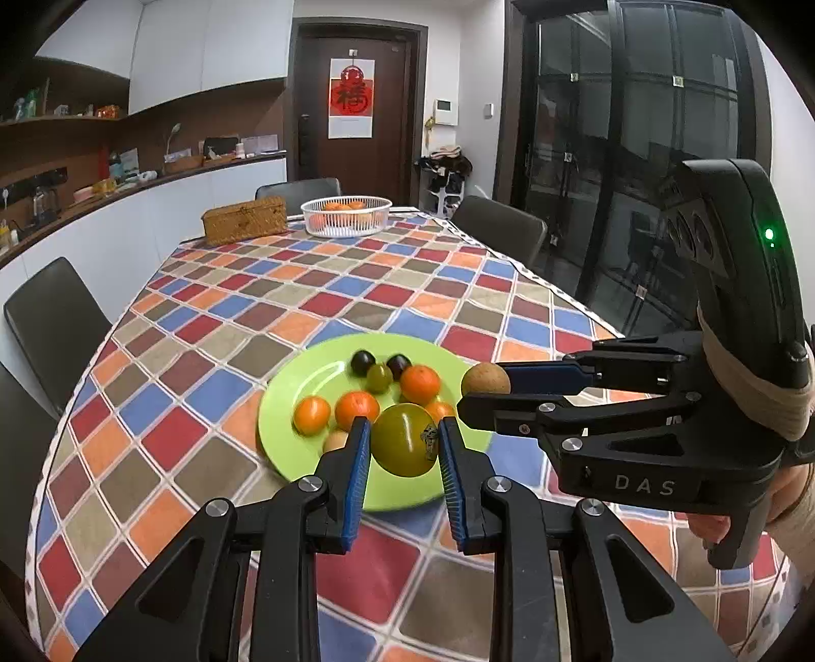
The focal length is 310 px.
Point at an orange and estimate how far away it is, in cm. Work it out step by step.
Pixel: (357, 403)
Endpoints: (335, 416), (377, 401)
Size in pixels = √((377 − 335)² + (416 − 401)²) = 45 px
Physical size ≈ 3.9 cm
Depth = focal length × physical size ÷ size in pixels = 310 × 3.9 ÷ 45 = 26.9 cm
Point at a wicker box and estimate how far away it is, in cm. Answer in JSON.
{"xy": [230, 224], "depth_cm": 74.0}
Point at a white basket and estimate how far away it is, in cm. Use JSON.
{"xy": [357, 221], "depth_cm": 79.7}
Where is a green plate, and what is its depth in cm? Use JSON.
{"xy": [318, 370], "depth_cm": 32.8}
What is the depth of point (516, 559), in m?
0.052
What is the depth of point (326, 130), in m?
1.825
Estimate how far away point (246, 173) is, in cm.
145.4
